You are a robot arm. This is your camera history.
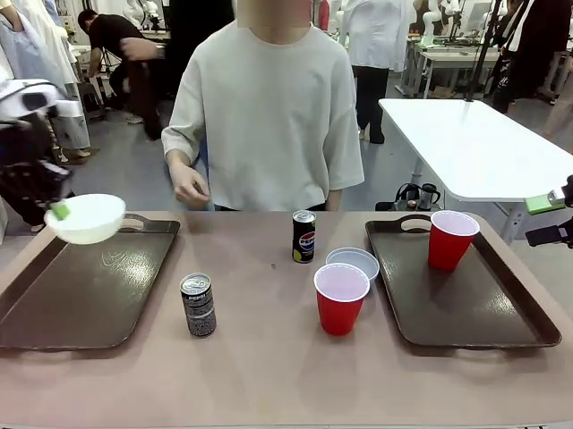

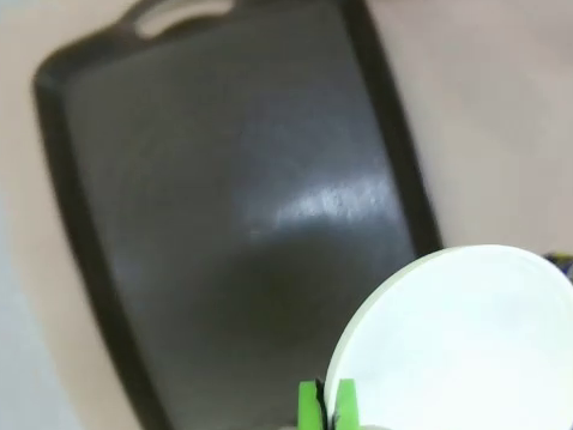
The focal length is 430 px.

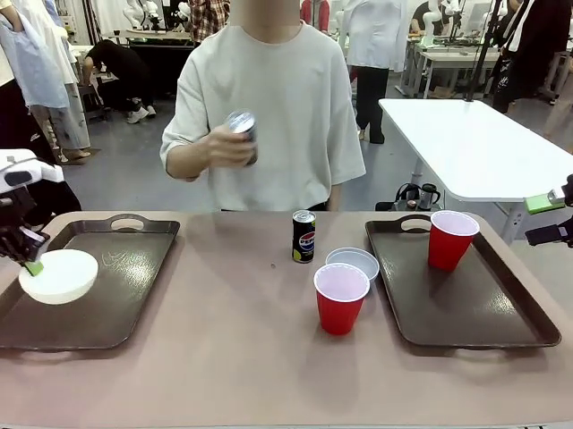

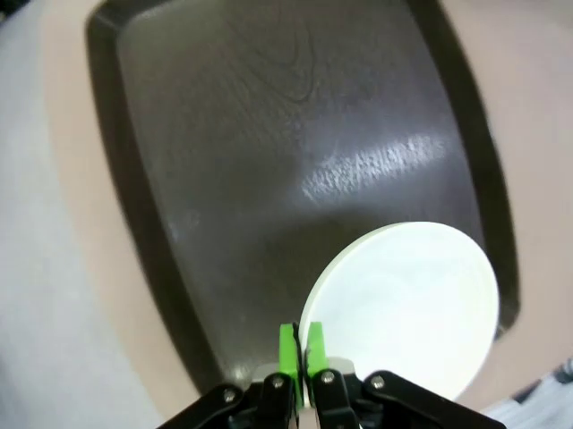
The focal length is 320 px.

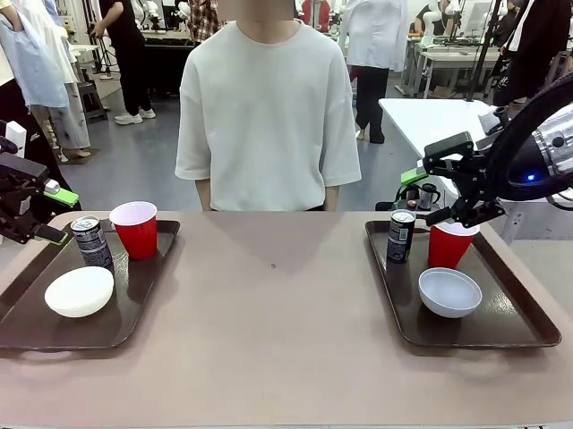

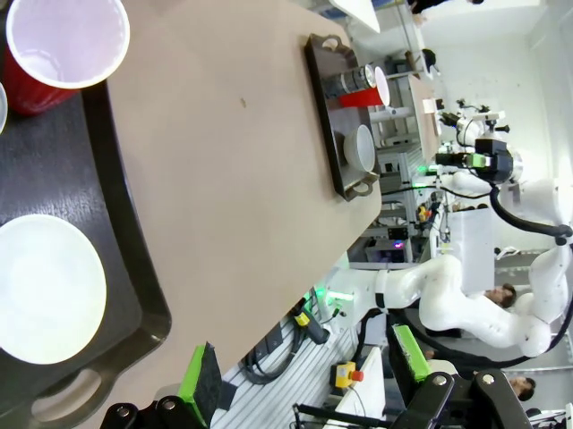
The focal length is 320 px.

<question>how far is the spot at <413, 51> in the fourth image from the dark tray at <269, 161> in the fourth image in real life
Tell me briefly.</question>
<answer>~0.148 meters</answer>
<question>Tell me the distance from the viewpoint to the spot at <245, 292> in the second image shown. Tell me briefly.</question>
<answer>About 0.352 meters from the camera.</answer>
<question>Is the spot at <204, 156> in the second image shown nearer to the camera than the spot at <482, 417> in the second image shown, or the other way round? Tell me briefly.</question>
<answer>The spot at <482, 417> in the second image shown, by the look of it.</answer>
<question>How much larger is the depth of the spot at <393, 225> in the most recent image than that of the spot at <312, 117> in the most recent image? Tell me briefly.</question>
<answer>Estimated 1.997 meters.</answer>
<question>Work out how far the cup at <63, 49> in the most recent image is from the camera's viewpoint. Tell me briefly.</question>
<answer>Depth: 0.223 meters.</answer>
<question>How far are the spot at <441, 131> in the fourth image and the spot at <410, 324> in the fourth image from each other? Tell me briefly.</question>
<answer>Best guess: 0.160 meters.</answer>
